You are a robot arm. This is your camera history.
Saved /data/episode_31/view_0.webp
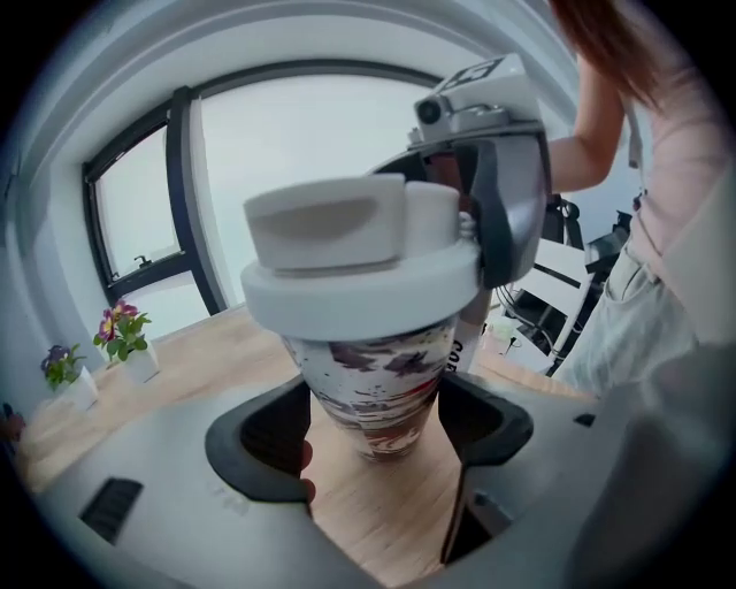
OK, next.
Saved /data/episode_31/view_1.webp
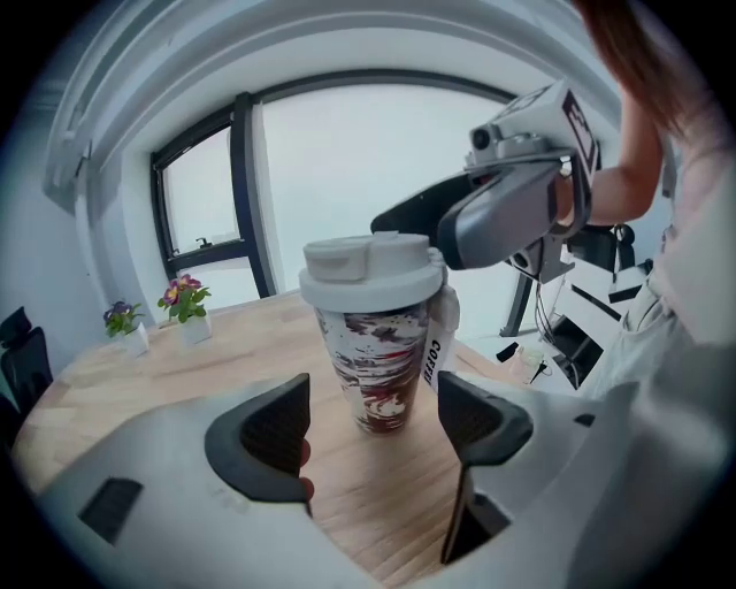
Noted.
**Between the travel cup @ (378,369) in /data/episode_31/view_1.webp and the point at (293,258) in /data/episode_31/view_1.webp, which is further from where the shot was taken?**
the point at (293,258) in /data/episode_31/view_1.webp

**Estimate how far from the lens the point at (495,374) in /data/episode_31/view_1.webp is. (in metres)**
0.205m

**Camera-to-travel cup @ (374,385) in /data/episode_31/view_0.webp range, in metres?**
0.065m

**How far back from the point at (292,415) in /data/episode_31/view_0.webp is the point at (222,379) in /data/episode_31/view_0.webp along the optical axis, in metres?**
0.116m

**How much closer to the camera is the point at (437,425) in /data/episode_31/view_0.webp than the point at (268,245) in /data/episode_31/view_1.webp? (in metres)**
0.790m

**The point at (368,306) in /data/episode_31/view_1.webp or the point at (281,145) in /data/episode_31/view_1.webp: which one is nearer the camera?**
the point at (368,306) in /data/episode_31/view_1.webp

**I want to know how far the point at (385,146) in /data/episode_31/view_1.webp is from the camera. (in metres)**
0.734m

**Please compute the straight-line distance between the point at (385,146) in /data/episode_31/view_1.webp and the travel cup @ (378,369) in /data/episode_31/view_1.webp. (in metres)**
1.018m

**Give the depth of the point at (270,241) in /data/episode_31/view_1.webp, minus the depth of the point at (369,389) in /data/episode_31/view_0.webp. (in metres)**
0.861m

